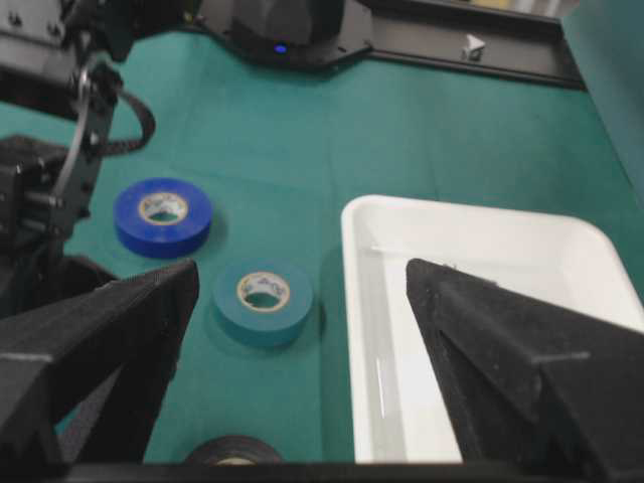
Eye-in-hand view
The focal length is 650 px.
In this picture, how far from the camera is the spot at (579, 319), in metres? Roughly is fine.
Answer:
0.10 metres
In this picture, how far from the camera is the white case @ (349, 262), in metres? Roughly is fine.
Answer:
0.46 metres
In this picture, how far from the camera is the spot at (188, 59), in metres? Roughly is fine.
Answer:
0.67 metres
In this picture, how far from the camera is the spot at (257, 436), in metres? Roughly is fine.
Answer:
0.40 metres
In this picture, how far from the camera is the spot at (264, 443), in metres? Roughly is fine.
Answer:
0.38 metres
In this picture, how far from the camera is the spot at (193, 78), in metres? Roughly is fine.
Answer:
0.65 metres
